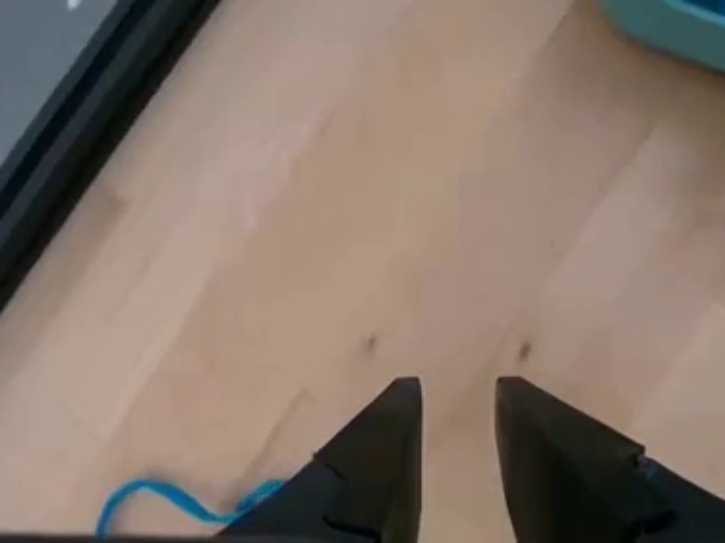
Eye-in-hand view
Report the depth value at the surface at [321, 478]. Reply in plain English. The distance between the lens and the surface at [321, 478] is 0.067m.
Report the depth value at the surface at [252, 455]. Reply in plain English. The distance between the lens and the surface at [252, 455] is 0.212m.
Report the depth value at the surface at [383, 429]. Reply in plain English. The distance between the lens and the surface at [383, 429] is 0.081m.
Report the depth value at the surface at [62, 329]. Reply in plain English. The distance between the lens and the surface at [62, 329] is 0.236m.
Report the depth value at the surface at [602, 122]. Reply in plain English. The distance between the lens and the surface at [602, 122] is 0.206m.
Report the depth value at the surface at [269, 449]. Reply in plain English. The distance between the lens and the surface at [269, 449] is 0.211m.
